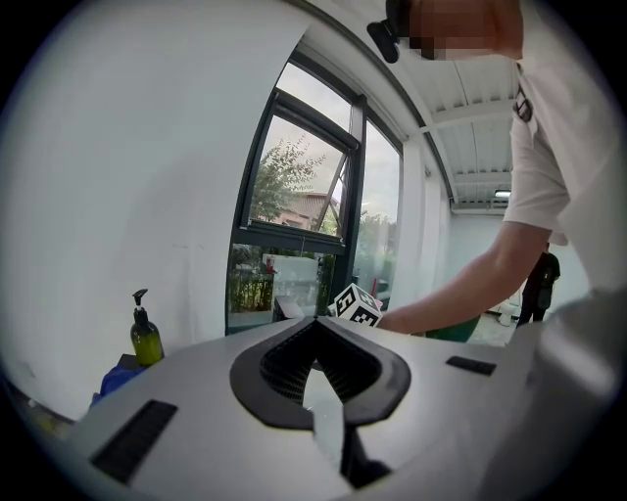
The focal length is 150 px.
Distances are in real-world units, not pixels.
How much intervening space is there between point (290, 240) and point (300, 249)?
0.08m

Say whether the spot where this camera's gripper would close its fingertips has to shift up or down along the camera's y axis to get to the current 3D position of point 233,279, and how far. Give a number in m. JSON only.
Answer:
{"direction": "down", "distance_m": 0.137}

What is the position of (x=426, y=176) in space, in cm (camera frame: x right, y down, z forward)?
(193.9, -122.2, 206.1)

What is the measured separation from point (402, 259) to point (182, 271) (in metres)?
1.72

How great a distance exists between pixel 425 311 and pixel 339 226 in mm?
872

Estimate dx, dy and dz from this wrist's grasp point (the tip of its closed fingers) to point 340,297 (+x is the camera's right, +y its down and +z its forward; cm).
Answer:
(4.7, 5.6, 19.4)

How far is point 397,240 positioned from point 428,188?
4.074 ft

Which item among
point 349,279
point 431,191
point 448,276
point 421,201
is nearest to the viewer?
point 349,279

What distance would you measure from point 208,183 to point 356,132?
124.5 cm

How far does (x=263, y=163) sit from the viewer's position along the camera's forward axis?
0.73m

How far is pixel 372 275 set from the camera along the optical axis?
1594mm

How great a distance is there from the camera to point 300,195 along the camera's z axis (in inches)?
35.08

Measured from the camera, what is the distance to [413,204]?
4.529 feet

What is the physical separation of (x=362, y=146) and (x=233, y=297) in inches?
56.18

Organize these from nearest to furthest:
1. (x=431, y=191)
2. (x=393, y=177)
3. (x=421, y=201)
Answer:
1. (x=421, y=201)
2. (x=393, y=177)
3. (x=431, y=191)

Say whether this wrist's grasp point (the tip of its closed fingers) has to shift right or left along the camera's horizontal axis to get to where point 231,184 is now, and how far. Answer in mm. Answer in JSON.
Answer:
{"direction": "left", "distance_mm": 242}

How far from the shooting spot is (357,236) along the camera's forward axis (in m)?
1.04

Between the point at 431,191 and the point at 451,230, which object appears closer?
the point at 431,191

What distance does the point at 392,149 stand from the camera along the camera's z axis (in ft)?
5.29

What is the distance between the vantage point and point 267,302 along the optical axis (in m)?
0.93

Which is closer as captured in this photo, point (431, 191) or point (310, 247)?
point (310, 247)

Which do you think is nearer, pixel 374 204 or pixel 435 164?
pixel 374 204

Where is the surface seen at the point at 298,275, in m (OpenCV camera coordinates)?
(-0.116, 0.202, 1.021)

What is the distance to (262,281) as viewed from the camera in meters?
0.89

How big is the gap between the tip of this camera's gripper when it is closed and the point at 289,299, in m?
0.23

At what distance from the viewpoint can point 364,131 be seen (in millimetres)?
1022

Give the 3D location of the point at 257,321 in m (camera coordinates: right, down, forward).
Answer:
(-0.385, 0.501, 0.891)
